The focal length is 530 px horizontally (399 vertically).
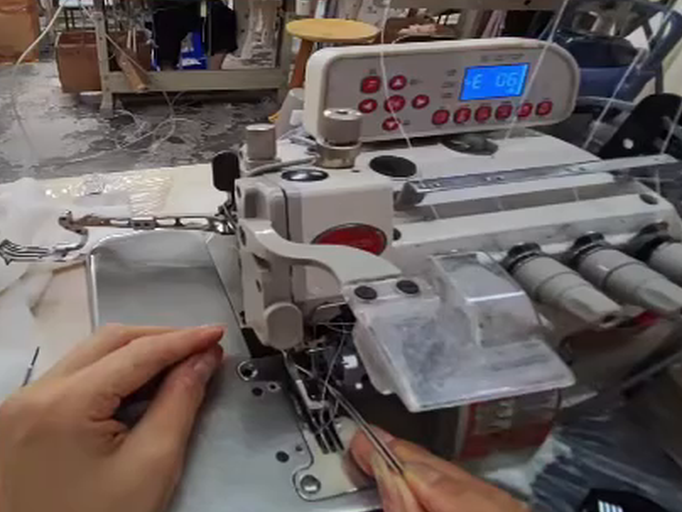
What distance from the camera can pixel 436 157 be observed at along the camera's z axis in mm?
294

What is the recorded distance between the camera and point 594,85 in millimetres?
460

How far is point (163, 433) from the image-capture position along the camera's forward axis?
229 millimetres

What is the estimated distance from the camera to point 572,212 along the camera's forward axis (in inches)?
11.12

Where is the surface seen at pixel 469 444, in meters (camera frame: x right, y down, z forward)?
(0.055, 0.114, 0.331)

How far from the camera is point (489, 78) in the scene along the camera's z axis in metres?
0.288

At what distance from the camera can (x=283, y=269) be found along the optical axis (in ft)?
0.730

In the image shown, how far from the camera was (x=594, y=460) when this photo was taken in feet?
1.337

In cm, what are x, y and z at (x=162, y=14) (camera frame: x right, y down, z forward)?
(-73.1, -134.7, 193.2)

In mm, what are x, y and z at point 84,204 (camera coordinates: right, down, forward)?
(-263, -61, 513)

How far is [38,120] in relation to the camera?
2.040 m

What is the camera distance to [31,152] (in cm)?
185.8
